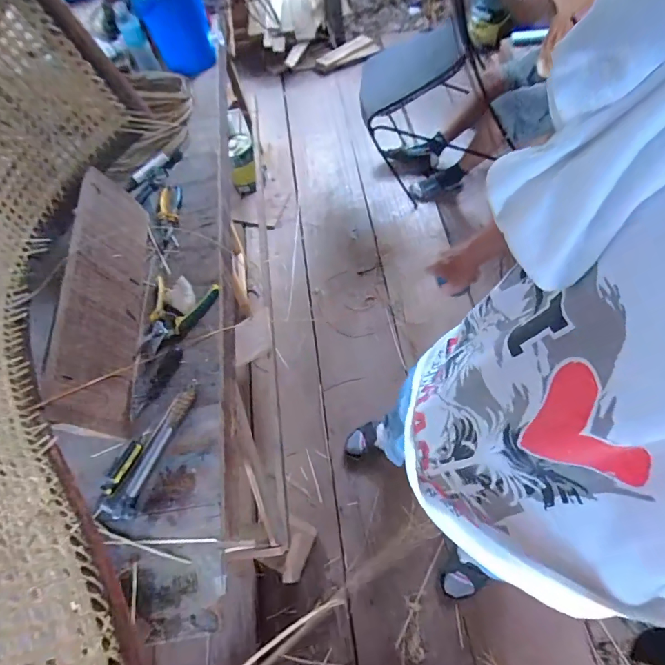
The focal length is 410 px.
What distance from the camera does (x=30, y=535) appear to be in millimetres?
385

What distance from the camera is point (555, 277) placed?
23.2 centimetres

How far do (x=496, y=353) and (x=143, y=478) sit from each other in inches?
23.30

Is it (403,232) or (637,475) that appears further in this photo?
(403,232)

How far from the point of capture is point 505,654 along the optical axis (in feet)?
3.537

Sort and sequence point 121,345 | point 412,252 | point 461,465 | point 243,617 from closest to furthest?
point 461,465
point 121,345
point 243,617
point 412,252

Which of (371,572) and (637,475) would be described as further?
(371,572)

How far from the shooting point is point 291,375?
4.742 feet

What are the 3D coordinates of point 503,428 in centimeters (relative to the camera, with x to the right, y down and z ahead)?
(12.7, 7.1, 30.7)

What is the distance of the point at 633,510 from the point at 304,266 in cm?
146.9

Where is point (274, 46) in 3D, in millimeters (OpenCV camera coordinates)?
(-268, -1330, 1922)

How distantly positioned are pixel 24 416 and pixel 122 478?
0.609 feet

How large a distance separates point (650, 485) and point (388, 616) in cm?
114.0

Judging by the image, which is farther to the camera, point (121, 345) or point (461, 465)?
point (121, 345)

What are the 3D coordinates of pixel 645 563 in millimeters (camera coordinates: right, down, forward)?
(177, 131, 234)

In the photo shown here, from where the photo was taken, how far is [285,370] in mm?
1449

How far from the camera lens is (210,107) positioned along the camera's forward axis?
1086 millimetres

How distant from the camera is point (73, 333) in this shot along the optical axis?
0.649 m

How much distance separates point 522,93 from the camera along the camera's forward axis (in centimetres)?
136.8

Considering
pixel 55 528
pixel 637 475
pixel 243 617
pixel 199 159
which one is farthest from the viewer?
pixel 243 617

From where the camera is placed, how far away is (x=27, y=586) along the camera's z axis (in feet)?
1.135

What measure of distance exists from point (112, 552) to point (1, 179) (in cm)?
63.8

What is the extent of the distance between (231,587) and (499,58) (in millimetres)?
2067
